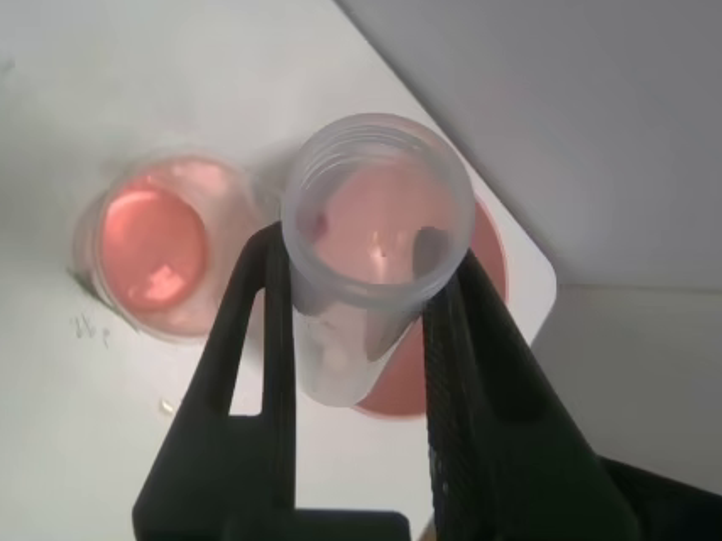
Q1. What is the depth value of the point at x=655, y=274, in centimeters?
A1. approximately 43.5 centimeters

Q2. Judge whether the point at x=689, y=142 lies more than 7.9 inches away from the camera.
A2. yes

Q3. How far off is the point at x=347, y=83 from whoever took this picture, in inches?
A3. approximately 14.8 inches

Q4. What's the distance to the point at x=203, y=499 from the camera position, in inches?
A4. approximately 2.7 inches

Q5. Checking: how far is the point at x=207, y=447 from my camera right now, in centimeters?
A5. approximately 7.6 centimeters

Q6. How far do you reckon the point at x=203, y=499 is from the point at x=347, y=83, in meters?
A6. approximately 0.345 meters

